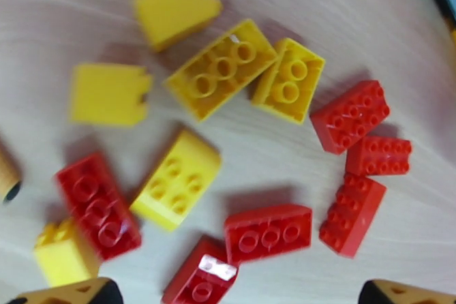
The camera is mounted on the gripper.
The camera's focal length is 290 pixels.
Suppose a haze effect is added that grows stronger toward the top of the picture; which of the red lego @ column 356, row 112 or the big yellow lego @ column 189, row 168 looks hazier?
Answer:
the red lego
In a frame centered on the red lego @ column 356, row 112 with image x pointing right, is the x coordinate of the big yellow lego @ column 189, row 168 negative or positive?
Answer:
negative
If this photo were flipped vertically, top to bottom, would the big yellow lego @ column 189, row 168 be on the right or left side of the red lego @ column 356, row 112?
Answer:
left
